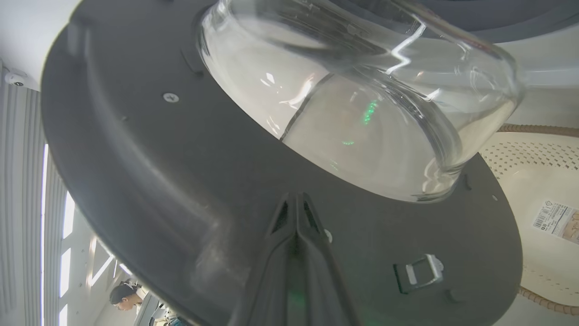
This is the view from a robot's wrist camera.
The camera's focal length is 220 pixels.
<question>Distance of the spot at pixel 534,222 from the lens? Answer in mm.</question>
<answer>376</answer>
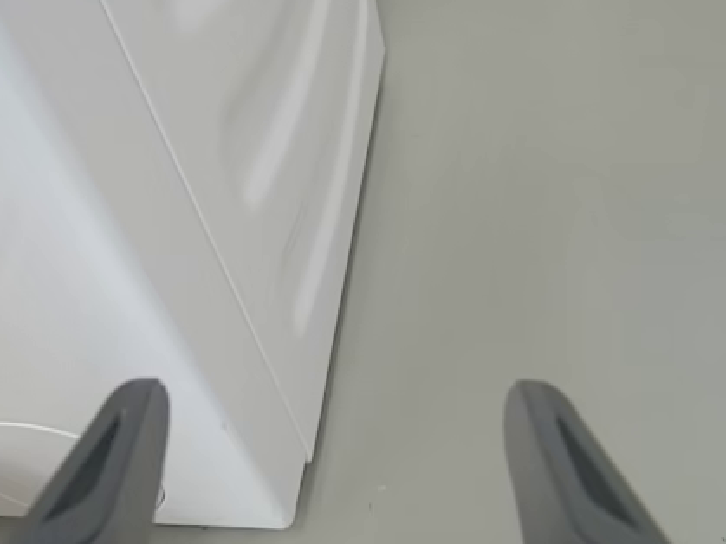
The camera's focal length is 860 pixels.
<question>Distance of the spot at pixel 350,316 from the lens? Answer in mm.</question>
<answer>525</answer>
